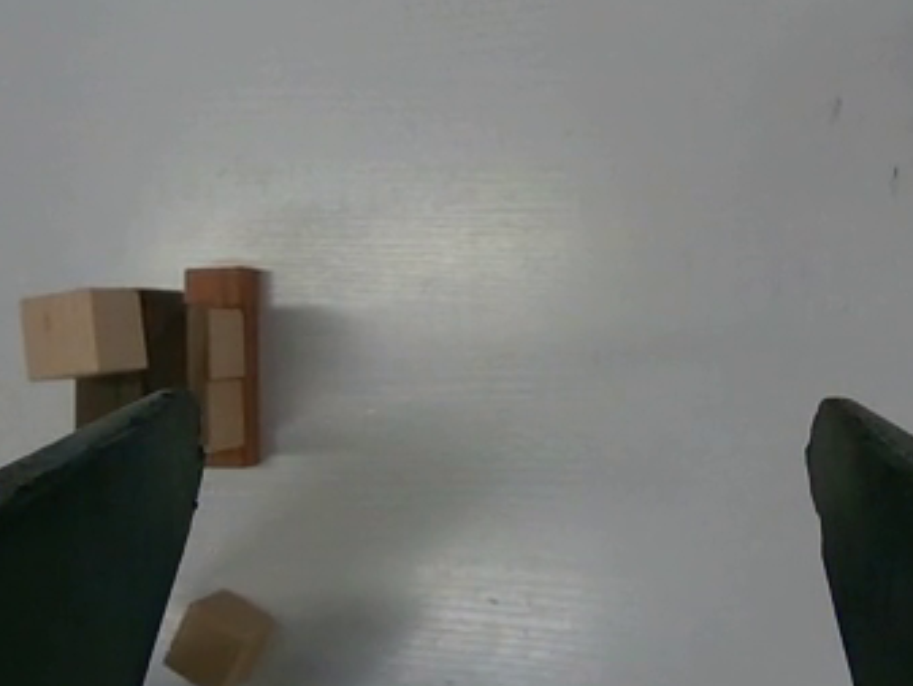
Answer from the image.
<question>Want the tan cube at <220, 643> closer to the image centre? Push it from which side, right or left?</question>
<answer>Left</answer>
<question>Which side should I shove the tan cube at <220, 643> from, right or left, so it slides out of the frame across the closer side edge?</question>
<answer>Right</answer>
